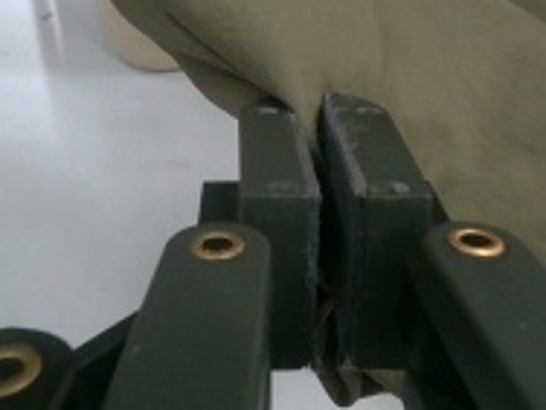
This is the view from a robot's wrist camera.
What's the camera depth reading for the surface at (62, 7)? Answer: Around 36.9 centimeters.
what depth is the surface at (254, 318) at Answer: Its depth is about 6.3 centimeters.
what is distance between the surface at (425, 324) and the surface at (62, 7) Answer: About 35.1 centimeters.
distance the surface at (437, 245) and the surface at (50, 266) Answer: It's about 23.5 centimeters.
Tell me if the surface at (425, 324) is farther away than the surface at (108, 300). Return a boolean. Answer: False
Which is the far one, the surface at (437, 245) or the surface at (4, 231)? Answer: That's the surface at (4, 231).
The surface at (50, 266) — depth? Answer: Close to 27.8 centimeters.
